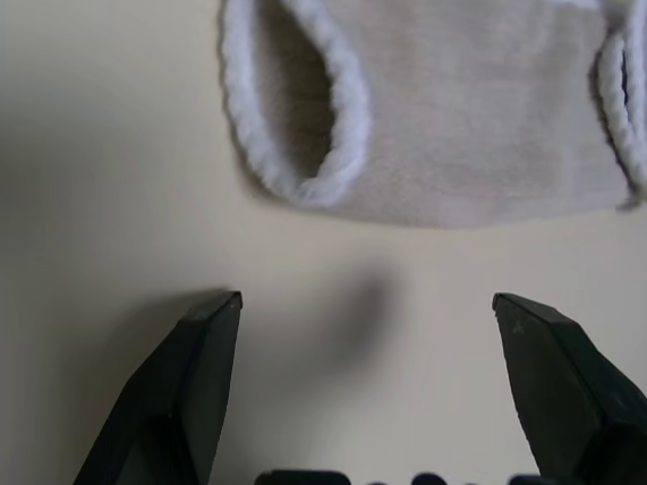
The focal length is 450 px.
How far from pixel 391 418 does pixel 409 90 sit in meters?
0.125

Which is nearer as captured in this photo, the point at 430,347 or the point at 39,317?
the point at 39,317

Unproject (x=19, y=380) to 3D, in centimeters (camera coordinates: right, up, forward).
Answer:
(-7.9, -3.6, 11.5)

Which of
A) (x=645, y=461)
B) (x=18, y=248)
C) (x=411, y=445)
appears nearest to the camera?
(x=645, y=461)

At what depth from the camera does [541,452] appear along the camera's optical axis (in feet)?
0.292

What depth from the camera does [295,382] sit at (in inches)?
6.12

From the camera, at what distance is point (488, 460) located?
0.199m

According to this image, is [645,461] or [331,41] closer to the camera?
[645,461]

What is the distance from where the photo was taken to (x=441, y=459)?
0.185 m

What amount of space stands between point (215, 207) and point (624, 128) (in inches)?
7.68

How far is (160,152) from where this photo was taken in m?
0.140

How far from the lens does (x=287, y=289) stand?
0.520 feet

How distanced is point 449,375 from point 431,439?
0.091 feet

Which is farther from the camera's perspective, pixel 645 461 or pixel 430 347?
pixel 430 347

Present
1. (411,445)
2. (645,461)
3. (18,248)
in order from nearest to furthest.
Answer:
(645,461) < (18,248) < (411,445)

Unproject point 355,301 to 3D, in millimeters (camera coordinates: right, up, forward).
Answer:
(12, -23, 173)

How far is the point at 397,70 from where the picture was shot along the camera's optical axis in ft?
0.520

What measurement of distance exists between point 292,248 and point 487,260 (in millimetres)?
105

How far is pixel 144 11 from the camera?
0.139 m

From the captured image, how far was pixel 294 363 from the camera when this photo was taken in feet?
0.512

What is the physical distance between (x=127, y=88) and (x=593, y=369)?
14.2 cm

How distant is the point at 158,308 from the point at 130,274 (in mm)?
13

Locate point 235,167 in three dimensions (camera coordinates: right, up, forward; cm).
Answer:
(-3.0, 2.5, 15.3)
